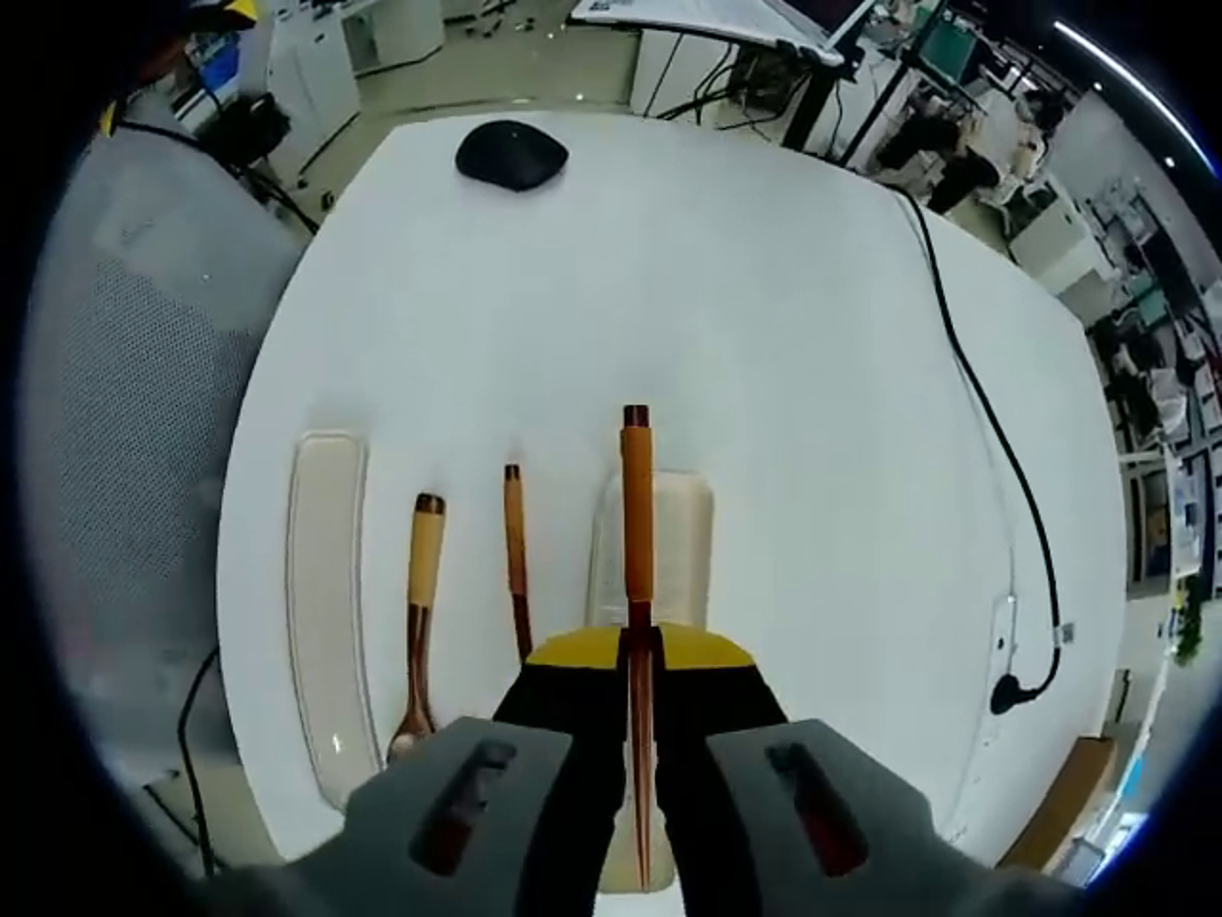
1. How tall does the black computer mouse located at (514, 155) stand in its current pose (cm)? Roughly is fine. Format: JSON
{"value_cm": 3}
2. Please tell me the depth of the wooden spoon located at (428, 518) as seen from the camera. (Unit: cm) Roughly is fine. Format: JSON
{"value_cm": 18}
